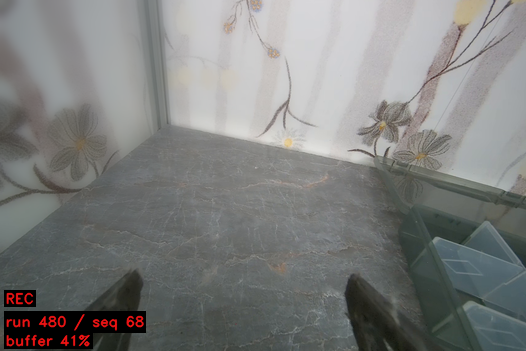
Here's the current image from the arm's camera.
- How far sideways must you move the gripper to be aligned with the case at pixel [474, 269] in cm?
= right 23.9
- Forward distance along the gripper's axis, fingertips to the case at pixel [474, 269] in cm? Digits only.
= 7.9
